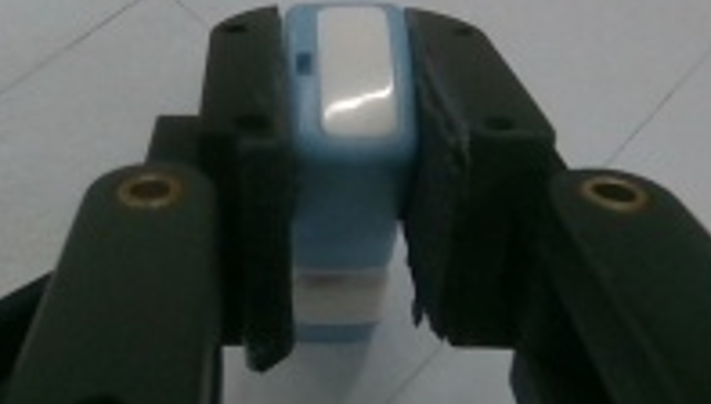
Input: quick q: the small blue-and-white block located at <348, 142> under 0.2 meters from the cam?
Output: Yes.
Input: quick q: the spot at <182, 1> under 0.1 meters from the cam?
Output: No.
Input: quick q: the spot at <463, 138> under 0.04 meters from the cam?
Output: No.
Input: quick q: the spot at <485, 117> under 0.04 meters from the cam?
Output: No.
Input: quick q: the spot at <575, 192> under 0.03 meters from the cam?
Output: No.
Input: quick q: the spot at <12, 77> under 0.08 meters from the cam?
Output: No.
